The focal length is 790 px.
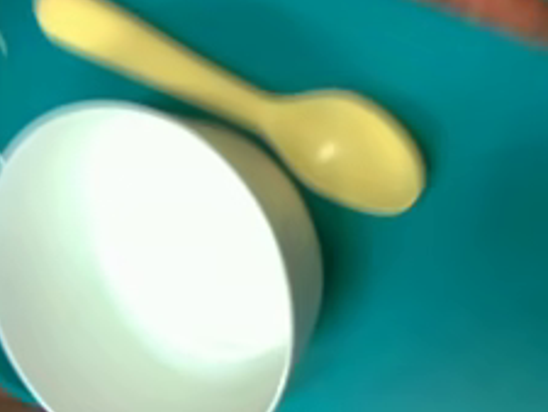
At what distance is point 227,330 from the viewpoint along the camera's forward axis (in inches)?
11.46

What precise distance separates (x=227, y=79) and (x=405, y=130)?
63mm

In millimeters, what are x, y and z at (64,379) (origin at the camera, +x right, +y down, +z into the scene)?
(-77, 65, 305)

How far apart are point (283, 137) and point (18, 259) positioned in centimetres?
11.4

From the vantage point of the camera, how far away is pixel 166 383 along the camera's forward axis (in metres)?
0.295

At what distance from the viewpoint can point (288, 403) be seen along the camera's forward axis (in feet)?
0.960

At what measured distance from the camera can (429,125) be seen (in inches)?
9.65

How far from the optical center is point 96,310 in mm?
310

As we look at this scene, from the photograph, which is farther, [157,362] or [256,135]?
[157,362]

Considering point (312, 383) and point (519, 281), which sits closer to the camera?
point (519, 281)

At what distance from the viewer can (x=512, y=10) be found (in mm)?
213

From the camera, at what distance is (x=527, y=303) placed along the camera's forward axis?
0.793ft

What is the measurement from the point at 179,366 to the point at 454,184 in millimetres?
124

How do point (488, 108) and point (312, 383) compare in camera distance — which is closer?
point (488, 108)

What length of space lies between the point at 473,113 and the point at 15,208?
0.538 feet

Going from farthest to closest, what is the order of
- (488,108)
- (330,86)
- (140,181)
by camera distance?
(140,181) → (330,86) → (488,108)

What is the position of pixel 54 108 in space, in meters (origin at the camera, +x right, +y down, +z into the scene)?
(-0.083, -0.037, 0.315)

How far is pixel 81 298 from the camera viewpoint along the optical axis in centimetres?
31.0

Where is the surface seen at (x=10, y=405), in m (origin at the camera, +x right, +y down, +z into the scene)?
(-0.116, 0.089, 0.367)

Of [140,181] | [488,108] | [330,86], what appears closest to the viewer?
[488,108]

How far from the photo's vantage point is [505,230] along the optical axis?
24.0 centimetres

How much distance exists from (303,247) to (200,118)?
0.214 ft

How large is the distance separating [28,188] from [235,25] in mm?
92
